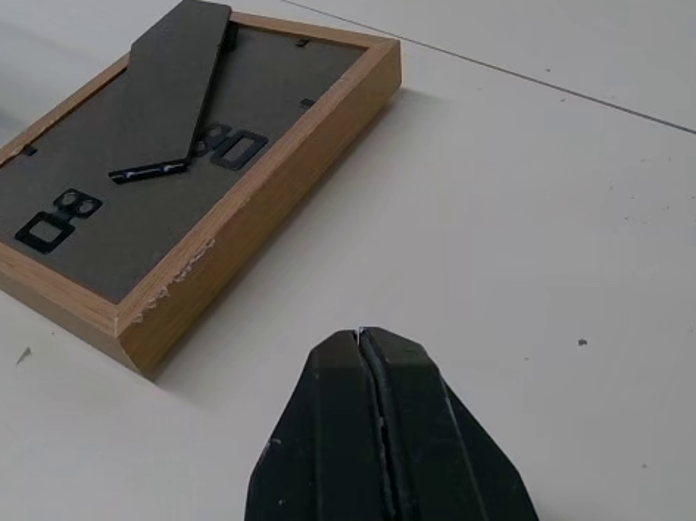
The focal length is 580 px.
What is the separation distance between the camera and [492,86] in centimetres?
25.2

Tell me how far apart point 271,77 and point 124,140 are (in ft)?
0.21

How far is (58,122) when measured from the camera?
24.2 centimetres

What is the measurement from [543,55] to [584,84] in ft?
0.09

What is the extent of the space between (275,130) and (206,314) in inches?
2.86

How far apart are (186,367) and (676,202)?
0.17m

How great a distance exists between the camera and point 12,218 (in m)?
0.20

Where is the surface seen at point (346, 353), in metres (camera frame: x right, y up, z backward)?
(0.000, -0.013, -0.082)

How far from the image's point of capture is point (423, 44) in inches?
10.92

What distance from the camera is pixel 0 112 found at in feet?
0.94

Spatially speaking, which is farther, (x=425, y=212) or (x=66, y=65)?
(x=66, y=65)

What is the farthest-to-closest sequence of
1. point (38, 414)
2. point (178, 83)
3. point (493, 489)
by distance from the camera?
point (178, 83) > point (38, 414) > point (493, 489)

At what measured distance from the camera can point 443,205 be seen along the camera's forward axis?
211mm

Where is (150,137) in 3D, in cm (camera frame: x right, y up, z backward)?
(-7.5, 4.6, -21.7)

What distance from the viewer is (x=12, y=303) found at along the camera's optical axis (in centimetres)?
20.3

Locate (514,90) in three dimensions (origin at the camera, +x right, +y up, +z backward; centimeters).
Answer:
(6.8, 7.0, -25.0)

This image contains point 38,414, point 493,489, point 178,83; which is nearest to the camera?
point 493,489

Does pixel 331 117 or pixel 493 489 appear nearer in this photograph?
pixel 493 489

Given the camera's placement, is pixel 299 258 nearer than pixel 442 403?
No

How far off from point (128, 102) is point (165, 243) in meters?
0.09

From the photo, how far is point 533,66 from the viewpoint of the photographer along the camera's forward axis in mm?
258

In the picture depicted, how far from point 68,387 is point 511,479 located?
155 millimetres

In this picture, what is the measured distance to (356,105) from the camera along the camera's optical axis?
0.23m
